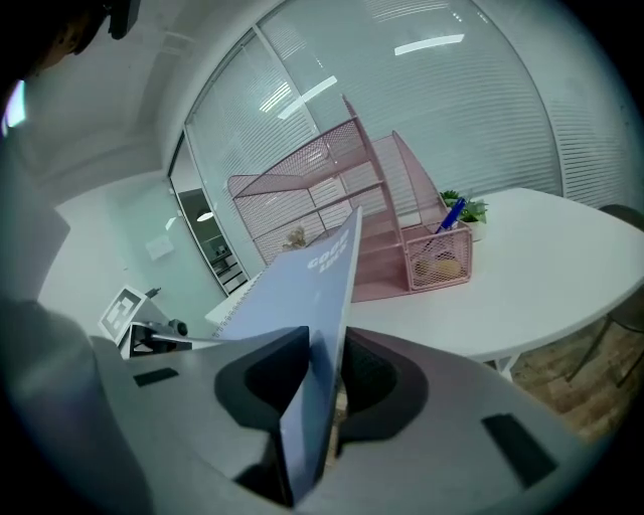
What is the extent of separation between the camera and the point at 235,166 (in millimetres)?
848

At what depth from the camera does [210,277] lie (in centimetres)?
169.6

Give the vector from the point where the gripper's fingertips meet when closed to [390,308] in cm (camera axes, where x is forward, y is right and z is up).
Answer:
(9.2, 10.5, -2.6)

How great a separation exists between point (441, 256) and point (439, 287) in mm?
44

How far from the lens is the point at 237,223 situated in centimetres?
107.4

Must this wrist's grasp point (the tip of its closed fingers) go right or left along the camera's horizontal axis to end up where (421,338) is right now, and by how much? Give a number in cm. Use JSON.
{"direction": "right", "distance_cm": 11.6}

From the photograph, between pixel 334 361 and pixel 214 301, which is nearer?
pixel 334 361

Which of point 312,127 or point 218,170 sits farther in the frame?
point 218,170

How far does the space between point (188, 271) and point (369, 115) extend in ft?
7.24

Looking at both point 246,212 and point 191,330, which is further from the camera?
point 191,330

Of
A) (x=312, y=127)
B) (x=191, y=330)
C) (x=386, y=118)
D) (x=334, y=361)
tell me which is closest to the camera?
(x=334, y=361)

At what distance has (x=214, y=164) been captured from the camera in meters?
0.91

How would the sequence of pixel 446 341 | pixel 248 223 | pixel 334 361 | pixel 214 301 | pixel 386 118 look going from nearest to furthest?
1. pixel 334 361
2. pixel 446 341
3. pixel 248 223
4. pixel 386 118
5. pixel 214 301

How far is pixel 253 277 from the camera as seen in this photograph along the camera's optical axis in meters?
1.30

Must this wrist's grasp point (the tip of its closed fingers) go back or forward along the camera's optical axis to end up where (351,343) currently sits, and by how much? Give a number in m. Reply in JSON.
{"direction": "back", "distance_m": 0.024}

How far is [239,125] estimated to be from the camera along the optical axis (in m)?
0.70

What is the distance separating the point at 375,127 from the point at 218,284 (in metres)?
2.24

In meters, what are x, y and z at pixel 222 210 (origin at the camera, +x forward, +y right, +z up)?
(1.087, -0.814, 0.347)

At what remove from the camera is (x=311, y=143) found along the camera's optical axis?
16.0 cm

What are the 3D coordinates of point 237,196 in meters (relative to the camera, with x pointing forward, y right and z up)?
(0.233, -0.146, 0.098)

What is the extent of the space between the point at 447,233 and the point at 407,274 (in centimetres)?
7.7

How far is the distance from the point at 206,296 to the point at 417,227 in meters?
2.18

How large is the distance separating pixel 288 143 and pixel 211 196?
880mm

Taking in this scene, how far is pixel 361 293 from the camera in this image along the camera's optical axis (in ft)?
0.83

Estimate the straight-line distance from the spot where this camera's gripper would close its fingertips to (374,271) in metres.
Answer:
0.21

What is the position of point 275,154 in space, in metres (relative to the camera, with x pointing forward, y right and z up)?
(0.712, -0.254, 0.532)

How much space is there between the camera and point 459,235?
0.16 metres
